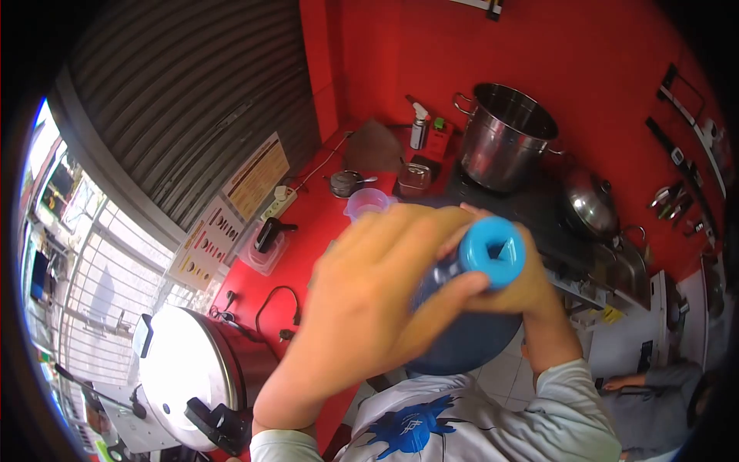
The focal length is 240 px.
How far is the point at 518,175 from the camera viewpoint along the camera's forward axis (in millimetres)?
706

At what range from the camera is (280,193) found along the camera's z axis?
0.882m

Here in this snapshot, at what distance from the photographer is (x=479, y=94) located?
602 millimetres

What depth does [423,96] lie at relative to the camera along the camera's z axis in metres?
0.923

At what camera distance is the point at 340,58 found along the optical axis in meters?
0.891

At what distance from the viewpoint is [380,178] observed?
101.0cm

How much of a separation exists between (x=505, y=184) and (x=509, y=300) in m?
0.701

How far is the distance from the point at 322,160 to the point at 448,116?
2.061 feet

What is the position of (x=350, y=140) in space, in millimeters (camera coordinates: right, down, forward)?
(-156, -499, 1110)

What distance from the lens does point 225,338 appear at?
1.370 feet

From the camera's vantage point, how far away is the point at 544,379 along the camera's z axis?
0.251 metres

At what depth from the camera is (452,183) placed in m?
0.847

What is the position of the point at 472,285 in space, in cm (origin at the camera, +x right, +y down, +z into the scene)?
(5.4, 2.6, 13.1)

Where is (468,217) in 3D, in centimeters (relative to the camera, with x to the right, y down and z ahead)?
(5.5, -1.5, 14.3)
